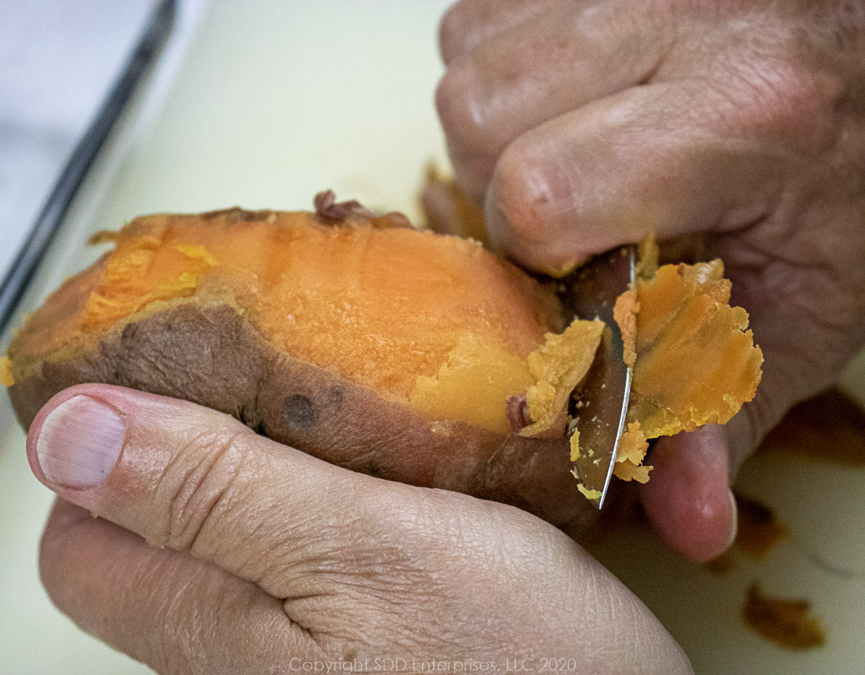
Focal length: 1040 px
The small orange crumb at column 783, row 621 — depth? Tell me briefly.

About 24.0 cm.

Which is bigger, really: the loose potato peel scrap at column 682, row 356 or the small orange crumb at column 783, row 621? Answer in a sentence.

The loose potato peel scrap comes out bigger.

would the loose potato peel scrap at column 682, row 356 be more than 1.1 cm across
Write 1 for yes and 0 for no.

1

I need the width of the small orange crumb at column 783, row 621. Tell me briefly.

Maybe 1.1 cm.

